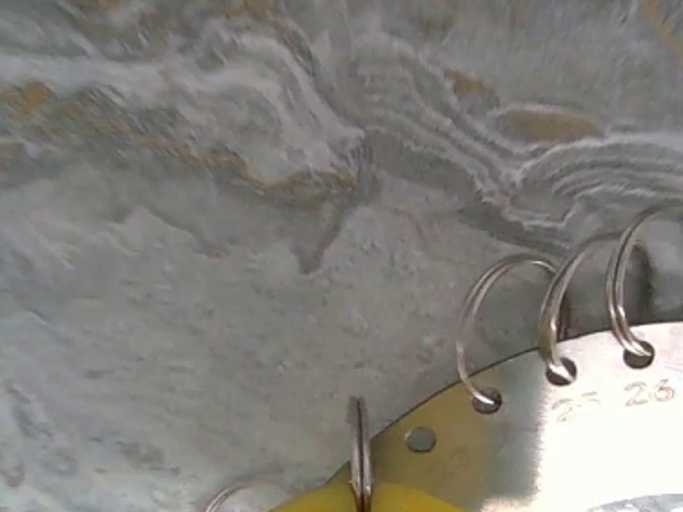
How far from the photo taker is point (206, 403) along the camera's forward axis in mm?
118

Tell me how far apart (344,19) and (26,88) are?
51 millimetres

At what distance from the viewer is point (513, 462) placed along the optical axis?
0.115 metres

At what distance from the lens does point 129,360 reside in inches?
4.66

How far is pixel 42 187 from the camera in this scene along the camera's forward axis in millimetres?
115

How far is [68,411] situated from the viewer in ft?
0.395

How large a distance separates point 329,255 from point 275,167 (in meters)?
0.016

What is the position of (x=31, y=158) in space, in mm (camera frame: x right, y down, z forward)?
(-50, -16, 115)

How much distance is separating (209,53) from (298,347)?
48 mm

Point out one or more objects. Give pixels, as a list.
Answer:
- keyring (618,300)

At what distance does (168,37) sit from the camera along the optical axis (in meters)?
0.110

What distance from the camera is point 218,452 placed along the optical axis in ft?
0.392

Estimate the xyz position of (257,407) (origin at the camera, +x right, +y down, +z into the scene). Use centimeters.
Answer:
(-1.4, 2.5, 11.8)

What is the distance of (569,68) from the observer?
0.106 m
